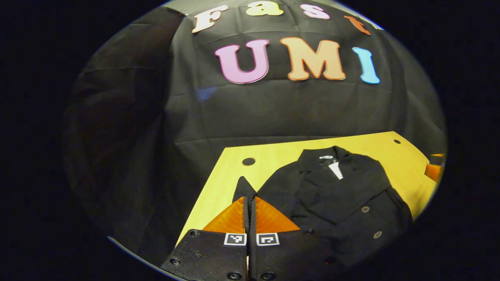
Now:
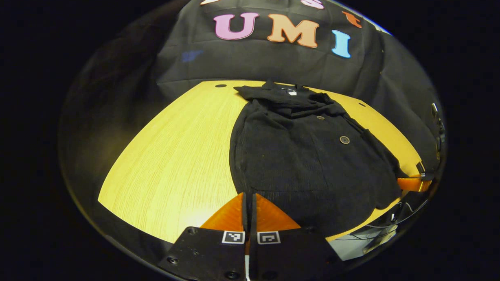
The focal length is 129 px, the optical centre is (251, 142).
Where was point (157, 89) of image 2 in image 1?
[177, 150]
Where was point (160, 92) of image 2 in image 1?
[181, 154]
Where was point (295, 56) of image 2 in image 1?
[325, 96]
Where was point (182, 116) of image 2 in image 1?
hidden
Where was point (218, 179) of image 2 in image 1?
out of view
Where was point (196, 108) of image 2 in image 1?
hidden
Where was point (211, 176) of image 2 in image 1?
out of view
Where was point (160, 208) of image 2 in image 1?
out of view
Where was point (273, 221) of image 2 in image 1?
on the gripper
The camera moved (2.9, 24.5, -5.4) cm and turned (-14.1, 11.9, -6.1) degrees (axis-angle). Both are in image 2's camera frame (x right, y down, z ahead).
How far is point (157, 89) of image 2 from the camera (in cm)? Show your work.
Match in image 1: (177, 150)
Lens distortion: too large to triangulate
Depth: about 65.9 cm
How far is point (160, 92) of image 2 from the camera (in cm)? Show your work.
Match in image 1: (181, 154)
Lens distortion: too large to triangulate
Depth: about 69.9 cm
